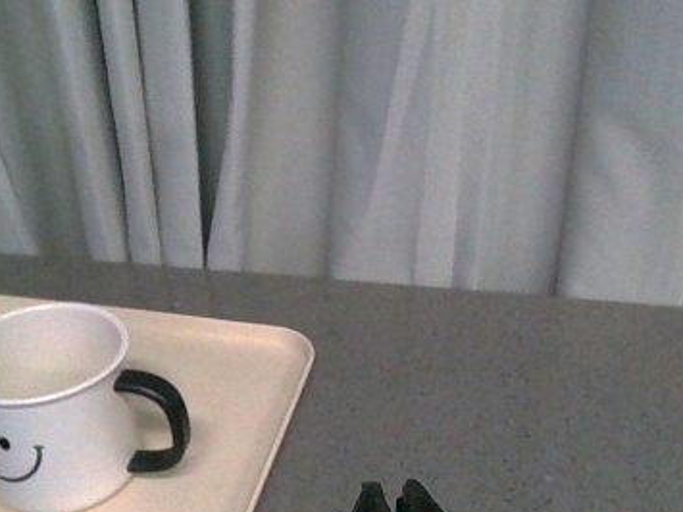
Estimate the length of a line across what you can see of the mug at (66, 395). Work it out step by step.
Physical size ≈ 12.1 cm
Endpoints: (31, 306), (108, 497)
Size in pixels = √((108 − 31)² + (497 − 306)²) = 206 px
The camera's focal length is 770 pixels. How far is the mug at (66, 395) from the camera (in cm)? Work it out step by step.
Depth = focal length × physical size / size in pixels = 770 × 12.1 / 206 = 45.2 cm
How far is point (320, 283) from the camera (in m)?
0.67
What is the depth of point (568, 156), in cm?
58.5
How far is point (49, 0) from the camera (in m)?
0.57
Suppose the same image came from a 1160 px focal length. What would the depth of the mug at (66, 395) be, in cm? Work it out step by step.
Depth = focal length × physical size / size in pixels = 1160 × 12.1 / 206 = 68.1 cm
